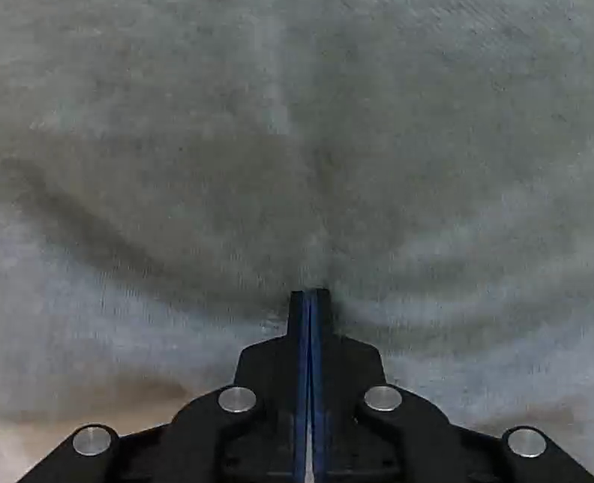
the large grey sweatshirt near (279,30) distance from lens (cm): 8.1
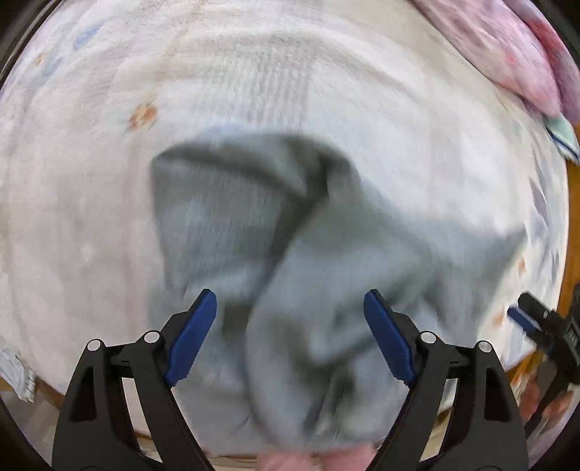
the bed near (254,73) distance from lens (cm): 15.9
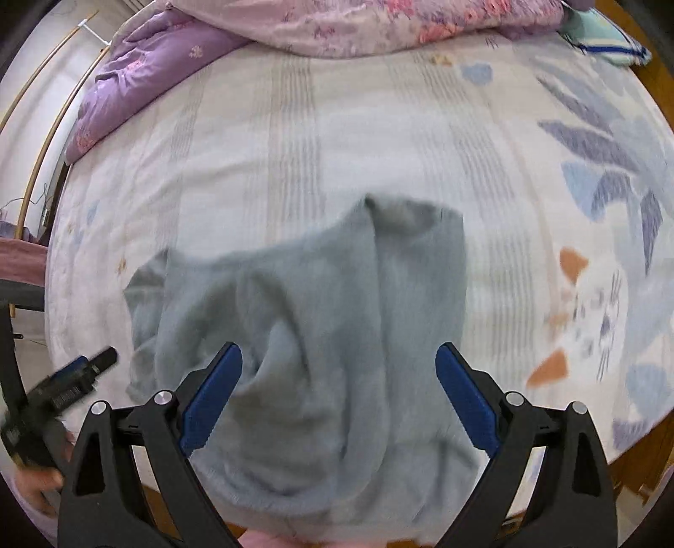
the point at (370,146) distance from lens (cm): 31.8
